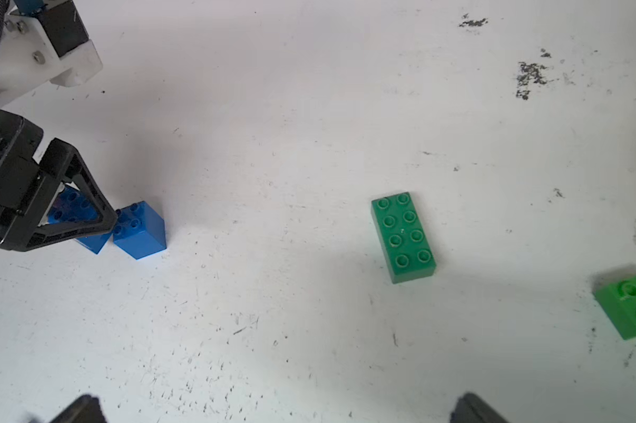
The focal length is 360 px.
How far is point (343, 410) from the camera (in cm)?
25.0
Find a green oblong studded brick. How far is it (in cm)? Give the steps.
Location: (411, 263)
Edge pixels: (391, 195), (415, 278)
Span in pixels = √((415 − 391)² + (278 − 195)²) = 86 px
Actual span ≈ 6.6 cm
Distance from the camera = focal length × actual span ÷ span in pixels = 360 × 6.6 ÷ 86 = 27.6 cm
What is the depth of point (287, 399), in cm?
26.0
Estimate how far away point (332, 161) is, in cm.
34.9
